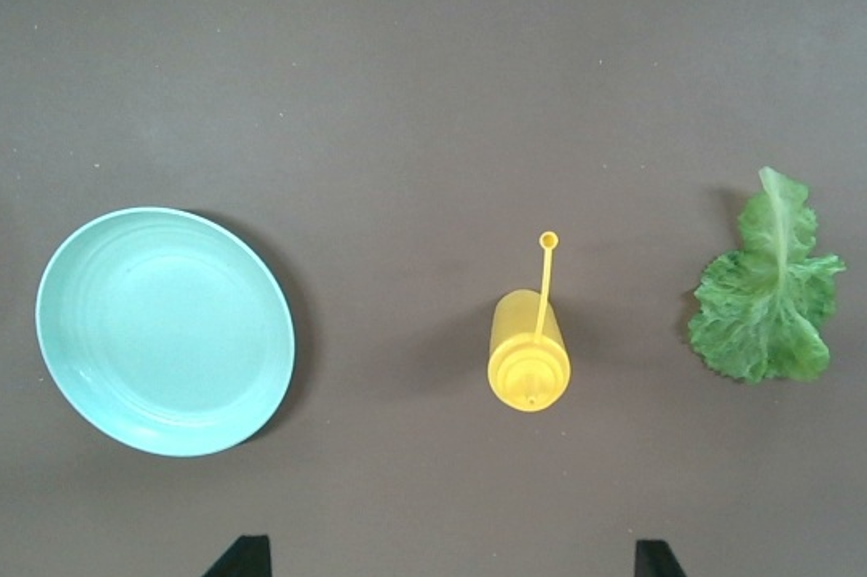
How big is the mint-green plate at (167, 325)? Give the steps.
Real size ≈ 19.8 cm
Edges: (70, 236), (260, 426)
Size in pixels = √((260 - 70)² + (426 - 236)²) = 269 px
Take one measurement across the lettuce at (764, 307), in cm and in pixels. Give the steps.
Real size ≈ 16.3 cm
Edges: (752, 383), (786, 176)
Size in pixels = √((786 - 752)² + (383 - 176)²) = 210 px
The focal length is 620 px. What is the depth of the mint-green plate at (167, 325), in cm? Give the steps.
Depth = focal length × real size / size in pixels = 620 × 19.8 / 269 = 45.6 cm
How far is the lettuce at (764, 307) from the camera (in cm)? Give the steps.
Depth = focal length × real size / size in pixels = 620 × 16.3 / 210 = 48.1 cm
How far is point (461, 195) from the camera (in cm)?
47.0
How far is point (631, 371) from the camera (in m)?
0.504
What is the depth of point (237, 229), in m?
0.478
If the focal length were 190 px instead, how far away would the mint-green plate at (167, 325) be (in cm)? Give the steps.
Depth = focal length × real size / size in pixels = 190 × 19.8 / 269 = 14.0 cm
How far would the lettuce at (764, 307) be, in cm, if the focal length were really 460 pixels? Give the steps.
Depth = focal length × real size / size in pixels = 460 × 16.3 / 210 = 35.7 cm
